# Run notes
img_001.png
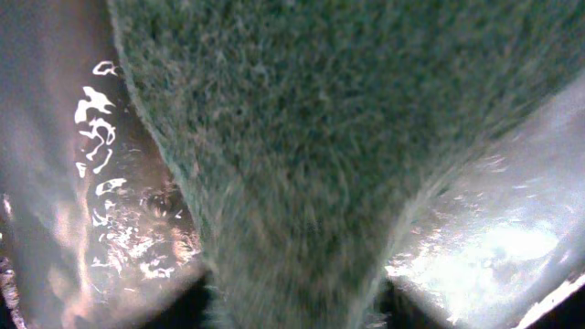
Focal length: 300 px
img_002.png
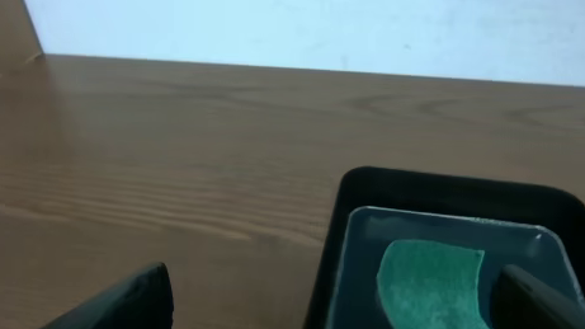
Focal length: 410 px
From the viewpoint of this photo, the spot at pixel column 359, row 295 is twenty-eight centimetres away.
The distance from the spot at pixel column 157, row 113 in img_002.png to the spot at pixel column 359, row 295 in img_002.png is thirty-five centimetres.
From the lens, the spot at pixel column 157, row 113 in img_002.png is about fifty-one centimetres away.
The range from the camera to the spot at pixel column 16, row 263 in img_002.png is thirty-three centimetres.
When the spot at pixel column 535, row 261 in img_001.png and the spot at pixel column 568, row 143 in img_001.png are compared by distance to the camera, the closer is the spot at pixel column 568, row 143 in img_001.png.
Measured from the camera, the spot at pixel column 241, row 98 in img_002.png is fifty-four centimetres away.
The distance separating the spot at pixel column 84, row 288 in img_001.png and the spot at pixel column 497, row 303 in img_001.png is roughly fifteen centimetres.
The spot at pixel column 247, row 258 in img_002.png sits thirty-two centimetres from the camera.
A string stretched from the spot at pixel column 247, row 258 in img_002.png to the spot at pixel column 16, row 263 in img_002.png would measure seventeen centimetres.
